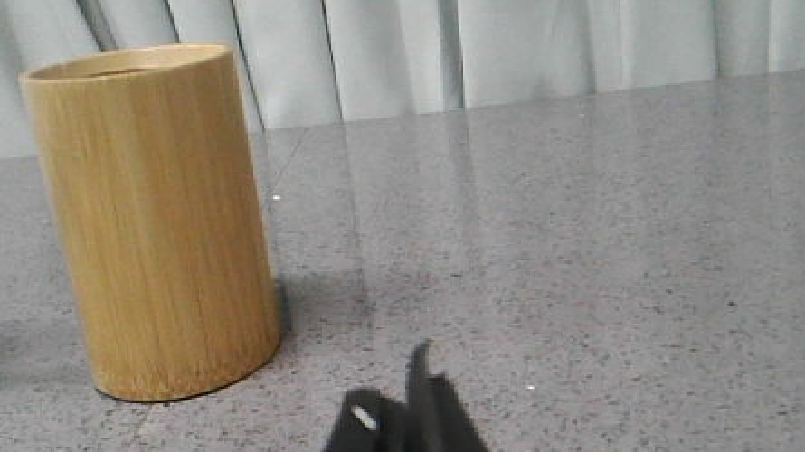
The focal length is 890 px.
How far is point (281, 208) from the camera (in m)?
0.574
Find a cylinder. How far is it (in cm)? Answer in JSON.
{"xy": [140, 129], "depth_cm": 32.0}
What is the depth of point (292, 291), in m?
0.444
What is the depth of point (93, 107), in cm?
31.6
